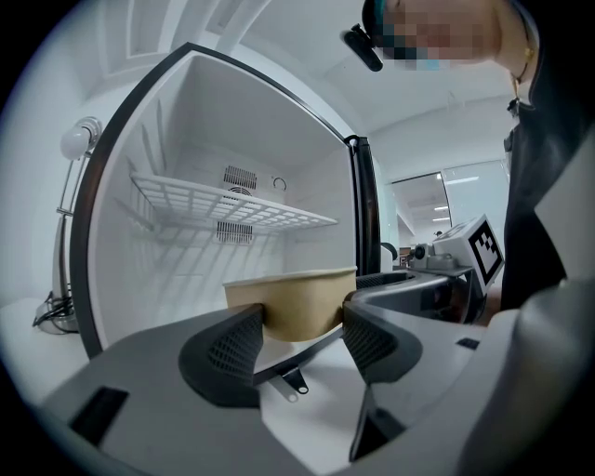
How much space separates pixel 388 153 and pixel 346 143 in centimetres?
274.4

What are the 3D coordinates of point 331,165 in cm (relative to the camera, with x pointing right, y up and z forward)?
(8.4, 19.0, 34.2)

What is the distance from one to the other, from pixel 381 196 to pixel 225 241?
210.7 cm

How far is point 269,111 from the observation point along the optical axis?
0.21 meters

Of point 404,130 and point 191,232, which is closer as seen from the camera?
point 191,232

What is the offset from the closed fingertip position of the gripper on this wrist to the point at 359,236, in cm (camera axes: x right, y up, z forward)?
(12.5, 5.5, 18.9)

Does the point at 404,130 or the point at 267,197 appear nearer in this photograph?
the point at 267,197

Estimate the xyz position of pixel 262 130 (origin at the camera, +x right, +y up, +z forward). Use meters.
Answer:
(-0.082, 0.236, 0.259)

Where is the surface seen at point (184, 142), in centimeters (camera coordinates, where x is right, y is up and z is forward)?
(-26.4, 21.8, 23.0)

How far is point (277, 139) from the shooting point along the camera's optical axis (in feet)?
0.96

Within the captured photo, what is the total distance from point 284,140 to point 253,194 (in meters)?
0.16

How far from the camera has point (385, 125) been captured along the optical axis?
2019mm

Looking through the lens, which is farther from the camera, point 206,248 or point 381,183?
point 381,183

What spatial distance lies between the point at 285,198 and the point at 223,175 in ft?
0.65

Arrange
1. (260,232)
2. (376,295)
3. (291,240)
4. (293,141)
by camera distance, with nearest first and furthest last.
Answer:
(376,295), (293,141), (260,232), (291,240)

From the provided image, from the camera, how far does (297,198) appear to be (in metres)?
0.42

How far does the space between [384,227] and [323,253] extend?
179.9 cm

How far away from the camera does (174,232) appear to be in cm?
23.4

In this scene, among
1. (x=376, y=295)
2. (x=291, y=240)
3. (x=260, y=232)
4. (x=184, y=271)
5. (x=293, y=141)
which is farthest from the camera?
(x=291, y=240)

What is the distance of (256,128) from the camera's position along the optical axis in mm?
253

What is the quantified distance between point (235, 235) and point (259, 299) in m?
0.27

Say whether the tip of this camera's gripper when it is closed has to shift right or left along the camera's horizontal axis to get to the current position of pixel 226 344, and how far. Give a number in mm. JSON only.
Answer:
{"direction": "left", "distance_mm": 41}

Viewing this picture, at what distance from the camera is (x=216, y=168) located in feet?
0.97

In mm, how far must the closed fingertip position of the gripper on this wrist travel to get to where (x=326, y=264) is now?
232

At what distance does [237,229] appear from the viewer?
333mm

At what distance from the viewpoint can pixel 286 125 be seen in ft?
0.82

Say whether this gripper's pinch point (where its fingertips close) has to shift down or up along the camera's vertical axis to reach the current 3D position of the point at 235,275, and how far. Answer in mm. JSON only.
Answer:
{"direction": "down", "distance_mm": 40}
